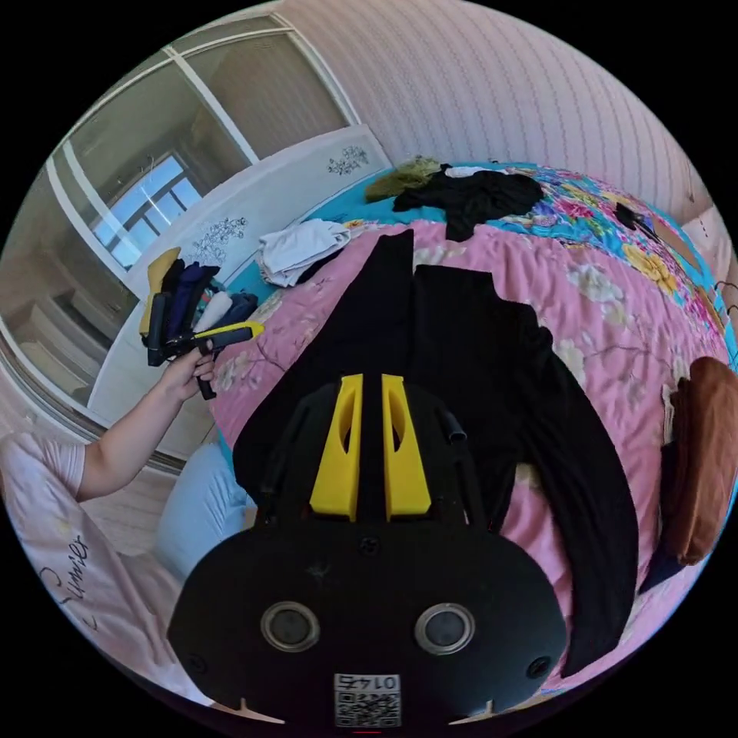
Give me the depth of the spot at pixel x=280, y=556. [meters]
around 0.040 m
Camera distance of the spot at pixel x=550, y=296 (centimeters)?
around 32.7 cm
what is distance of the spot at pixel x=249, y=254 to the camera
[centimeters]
around 107.7 cm
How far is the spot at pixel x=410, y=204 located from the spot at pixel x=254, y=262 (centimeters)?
around 93.5 cm
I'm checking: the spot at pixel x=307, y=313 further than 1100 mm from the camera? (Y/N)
N
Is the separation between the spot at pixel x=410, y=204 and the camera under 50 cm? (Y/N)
N
